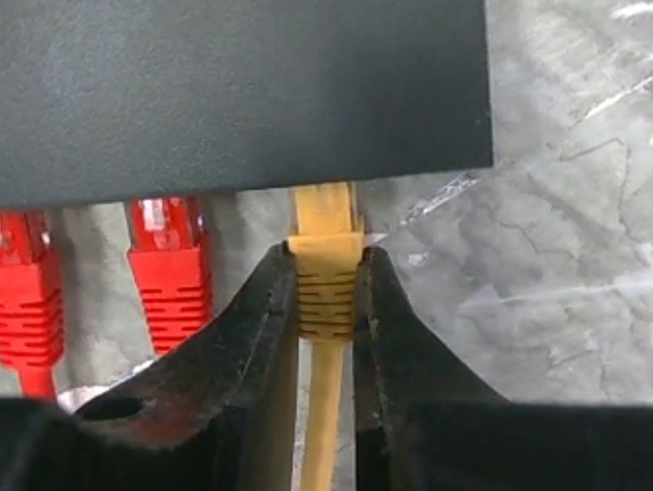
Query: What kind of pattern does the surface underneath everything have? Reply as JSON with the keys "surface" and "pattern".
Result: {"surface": "grey background surface", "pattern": "mottled, marble-like, with irregular lines and pale streaks"}
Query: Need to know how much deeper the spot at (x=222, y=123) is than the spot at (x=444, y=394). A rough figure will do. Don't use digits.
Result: forty-one millimetres
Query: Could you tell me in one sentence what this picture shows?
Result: A gripper's two dark fingers hold a yellow cable plug at the edge of a flat black object, with two red plugs to the left, all over a grey surface.
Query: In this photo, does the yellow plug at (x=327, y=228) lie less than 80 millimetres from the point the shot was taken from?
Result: nope
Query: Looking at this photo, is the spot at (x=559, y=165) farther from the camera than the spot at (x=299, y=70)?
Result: yep
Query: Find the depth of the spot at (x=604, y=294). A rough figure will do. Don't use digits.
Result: one hundred fifty-five millimetres
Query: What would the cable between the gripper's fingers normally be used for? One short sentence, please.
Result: It looks like a network cable, which is normally used to connect devices to a wired network.
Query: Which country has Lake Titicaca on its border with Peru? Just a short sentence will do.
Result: Bolivia shares Lake Titicaca with Peru.
